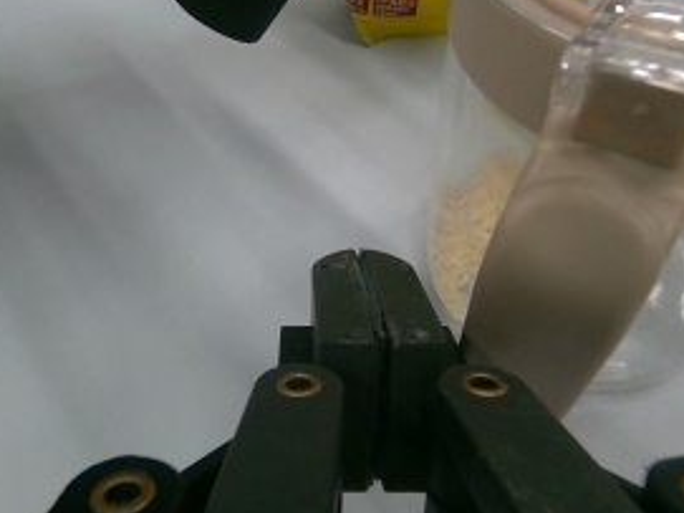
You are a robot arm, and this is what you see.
Input: Give me the depth of the spot at 54,319.
A. 8.9 cm B. 16.3 cm
Output: B
Input: Give me the depth of the spot at 188,312.
A. 27.1 cm B. 16.1 cm C. 45.5 cm D. 76.5 cm
Output: B
Input: Give me the depth of the spot at 127,223.
A. 153.5 cm B. 75.5 cm C. 37.1 cm D. 18.3 cm
Output: D
Input: Give me the depth of the spot at 589,392.
A. 13.9 cm B. 48.0 cm C. 25.8 cm
Output: A
